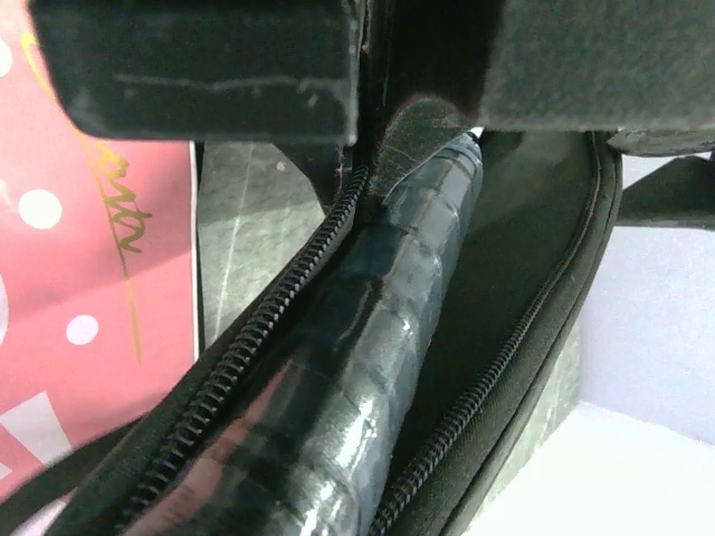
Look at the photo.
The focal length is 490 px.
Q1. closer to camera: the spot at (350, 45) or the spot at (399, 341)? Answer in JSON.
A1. {"answer": "spot at (350, 45)"}

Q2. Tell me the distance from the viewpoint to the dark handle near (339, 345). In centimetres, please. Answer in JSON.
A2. {"answer_cm": 8.6}

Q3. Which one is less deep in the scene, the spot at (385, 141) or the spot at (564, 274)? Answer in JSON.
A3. {"answer": "spot at (385, 141)"}

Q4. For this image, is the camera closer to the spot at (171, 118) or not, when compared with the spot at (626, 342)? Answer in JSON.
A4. {"answer": true}

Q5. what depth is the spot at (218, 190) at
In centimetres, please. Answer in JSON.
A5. {"answer_cm": 30.9}

